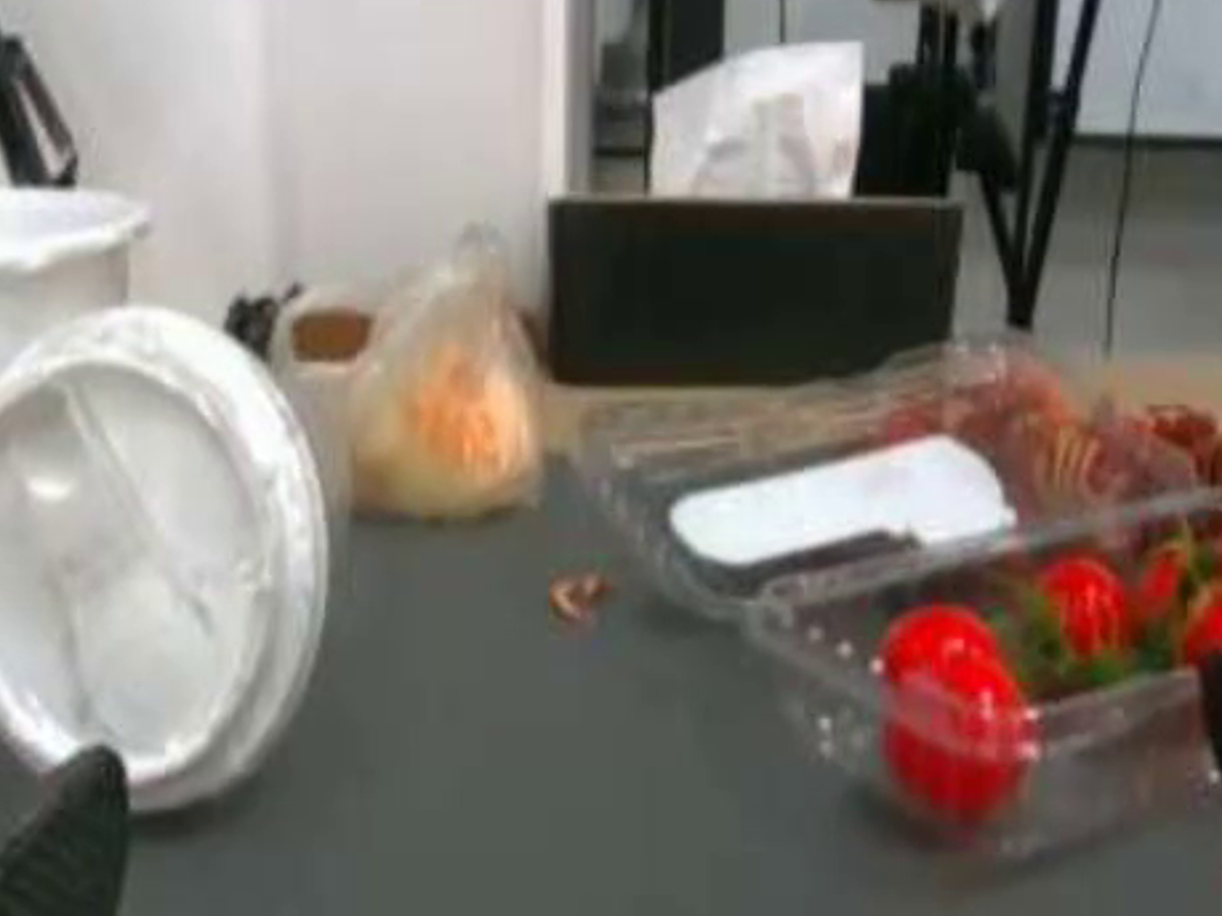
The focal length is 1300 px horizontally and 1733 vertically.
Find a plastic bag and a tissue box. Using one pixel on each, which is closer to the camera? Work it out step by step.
Plastic bag: at (445, 387), depth ≈ 49.7 cm
Tissue box: at (669, 288), depth ≈ 72.6 cm
Depths: 49.7 < 72.6
Answer: plastic bag
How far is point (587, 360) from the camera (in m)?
0.74
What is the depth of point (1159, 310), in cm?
275.2
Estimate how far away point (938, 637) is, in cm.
32.9
